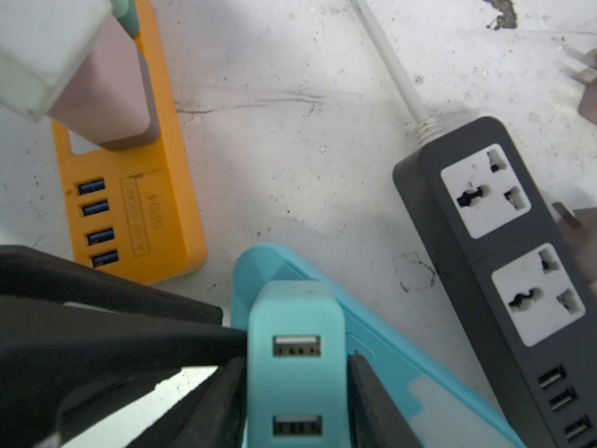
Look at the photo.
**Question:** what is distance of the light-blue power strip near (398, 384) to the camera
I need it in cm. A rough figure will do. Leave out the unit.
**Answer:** 12

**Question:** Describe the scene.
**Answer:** A black gripper is at a light-blue block with USB ports, above a light-blue strip. An orange strip with USB ports lies on the left, and a dark grey power strip with white socket panels lies on the right. Some pinkish plug-like objects are also in view, on a worn, whitish surface.

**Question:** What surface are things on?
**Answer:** A scuffed, whitish surface

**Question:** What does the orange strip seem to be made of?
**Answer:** It seems to be made of plastic.

